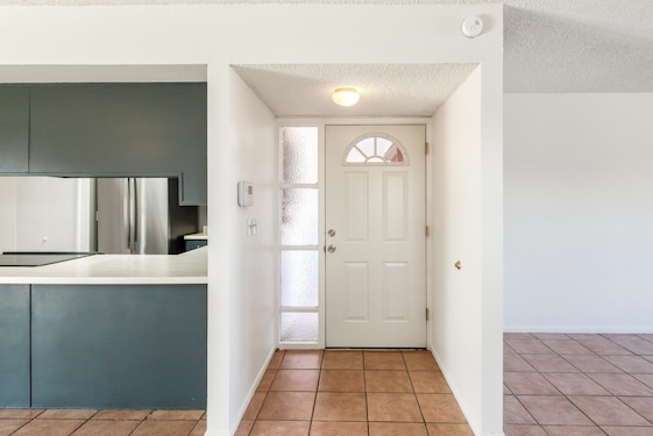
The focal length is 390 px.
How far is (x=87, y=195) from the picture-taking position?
3.36 m

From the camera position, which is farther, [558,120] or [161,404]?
[558,120]

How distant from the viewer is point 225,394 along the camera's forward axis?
211 cm

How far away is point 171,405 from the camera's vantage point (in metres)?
2.39

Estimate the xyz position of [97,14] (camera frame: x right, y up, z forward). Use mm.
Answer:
(-1220, 1088, 2147)

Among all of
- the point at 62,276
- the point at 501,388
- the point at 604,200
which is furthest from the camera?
the point at 604,200

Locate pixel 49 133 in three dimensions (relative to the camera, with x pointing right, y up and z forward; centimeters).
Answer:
(-170, 52, 247)

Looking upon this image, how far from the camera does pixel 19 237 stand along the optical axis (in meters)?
3.56

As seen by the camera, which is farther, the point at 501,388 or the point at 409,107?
the point at 409,107

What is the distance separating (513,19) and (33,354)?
346 cm

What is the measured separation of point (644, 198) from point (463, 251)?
8.28 feet

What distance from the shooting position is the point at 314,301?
3498mm

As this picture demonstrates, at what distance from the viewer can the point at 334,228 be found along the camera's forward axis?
345 cm

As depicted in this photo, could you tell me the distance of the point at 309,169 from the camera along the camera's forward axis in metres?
3.49

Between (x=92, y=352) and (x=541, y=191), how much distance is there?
3.85 meters

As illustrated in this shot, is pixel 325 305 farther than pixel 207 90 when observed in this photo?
Yes

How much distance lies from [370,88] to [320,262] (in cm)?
158

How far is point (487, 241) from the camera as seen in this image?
2.03m

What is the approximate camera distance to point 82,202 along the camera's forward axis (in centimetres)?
338

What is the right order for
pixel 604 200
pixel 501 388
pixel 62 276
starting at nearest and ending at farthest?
pixel 501 388, pixel 62 276, pixel 604 200

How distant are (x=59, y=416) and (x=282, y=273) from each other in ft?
5.84

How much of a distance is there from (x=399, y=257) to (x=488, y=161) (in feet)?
5.11

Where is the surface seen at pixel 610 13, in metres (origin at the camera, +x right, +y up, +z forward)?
(1.57, 1.13, 2.08)
